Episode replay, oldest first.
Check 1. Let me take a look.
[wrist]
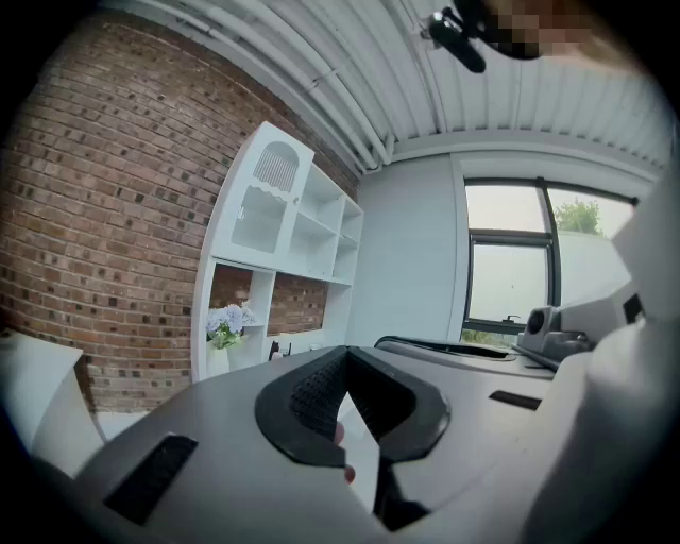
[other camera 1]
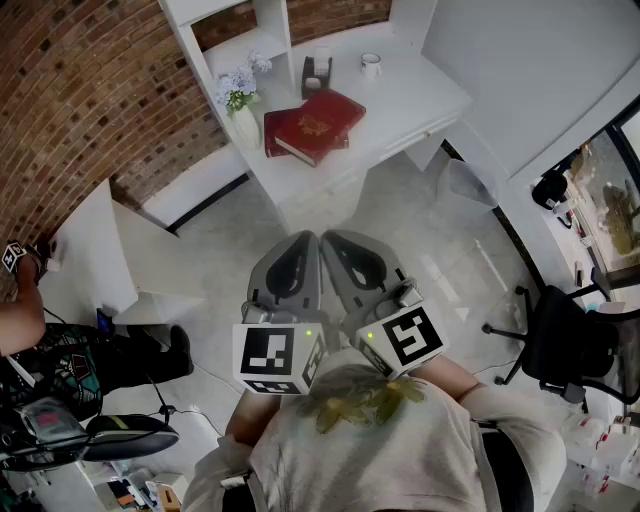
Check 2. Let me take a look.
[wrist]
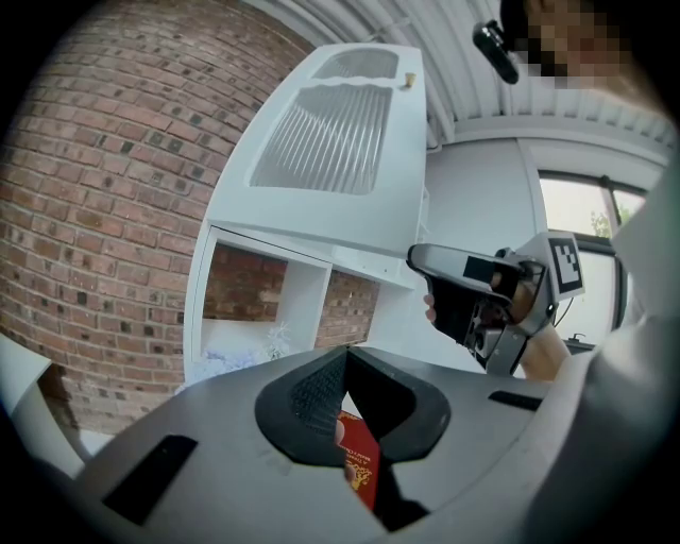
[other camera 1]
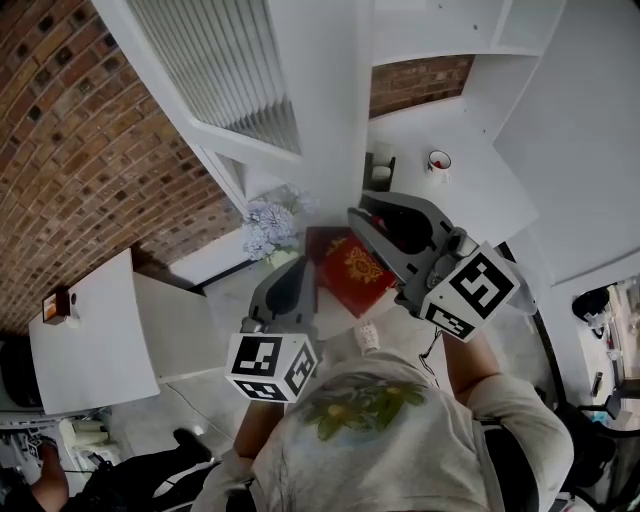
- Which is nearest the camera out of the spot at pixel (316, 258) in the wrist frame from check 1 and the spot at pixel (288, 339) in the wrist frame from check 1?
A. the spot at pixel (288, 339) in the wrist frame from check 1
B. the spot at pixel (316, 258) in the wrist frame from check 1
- A
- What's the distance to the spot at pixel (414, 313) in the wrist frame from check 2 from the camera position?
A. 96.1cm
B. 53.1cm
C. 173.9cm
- A
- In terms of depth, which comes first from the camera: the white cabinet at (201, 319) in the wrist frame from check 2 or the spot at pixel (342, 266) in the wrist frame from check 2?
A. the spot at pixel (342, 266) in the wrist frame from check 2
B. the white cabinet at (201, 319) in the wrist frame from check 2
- B
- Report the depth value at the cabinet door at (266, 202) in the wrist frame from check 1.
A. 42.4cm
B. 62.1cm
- B
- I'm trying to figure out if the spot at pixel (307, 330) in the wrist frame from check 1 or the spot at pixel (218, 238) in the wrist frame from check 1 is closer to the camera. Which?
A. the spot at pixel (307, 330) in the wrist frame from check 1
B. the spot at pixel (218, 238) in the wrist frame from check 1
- B
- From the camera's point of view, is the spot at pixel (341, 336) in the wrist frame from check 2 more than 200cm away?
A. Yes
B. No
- B
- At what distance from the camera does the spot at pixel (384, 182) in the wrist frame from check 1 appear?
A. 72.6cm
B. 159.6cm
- B
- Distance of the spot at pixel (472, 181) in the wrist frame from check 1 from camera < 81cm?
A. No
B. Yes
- A
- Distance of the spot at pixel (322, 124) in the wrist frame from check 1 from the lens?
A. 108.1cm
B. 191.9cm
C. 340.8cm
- A
